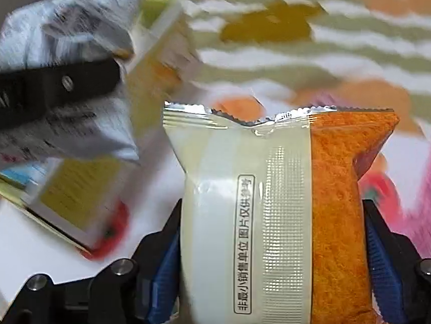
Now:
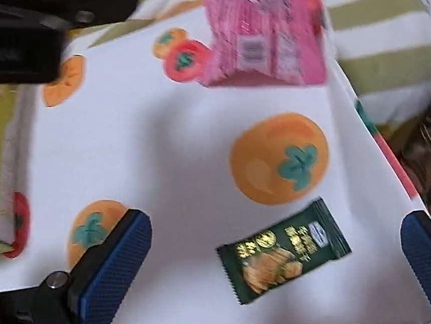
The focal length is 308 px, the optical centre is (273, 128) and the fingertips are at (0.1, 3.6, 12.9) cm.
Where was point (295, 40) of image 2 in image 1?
out of view
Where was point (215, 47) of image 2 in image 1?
[411, 219]
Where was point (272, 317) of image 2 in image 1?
out of view
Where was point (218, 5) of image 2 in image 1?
out of view
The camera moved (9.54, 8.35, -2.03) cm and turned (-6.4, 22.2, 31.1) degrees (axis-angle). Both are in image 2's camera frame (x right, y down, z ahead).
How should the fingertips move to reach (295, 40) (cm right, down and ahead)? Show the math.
In image 1: out of view, so can't triangulate
Depth ≈ 27.6 cm
Right of the camera ≈ 2.1 cm
Down from the camera ≈ -8.1 cm
Offset = (right, down, depth) − fingertips = (2.1, -8.1, 27.6) − (0.1, 3.6, 12.9) = (2.0, -11.7, 14.7) cm
Would the fingertips close on that exact spot? no
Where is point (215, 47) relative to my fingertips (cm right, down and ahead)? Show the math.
In image 1: (411, 219)
Lens distortion: too large to triangulate
Depth ≈ 28.3 cm
Right of the camera ≈ -5.6 cm
Down from the camera ≈ -7.7 cm
Offset = (right, down, depth) − fingertips = (-5.6, -7.7, 28.3) − (0.1, 3.6, 12.9) = (-5.7, -11.3, 15.4) cm
Would the fingertips close on that exact spot? no
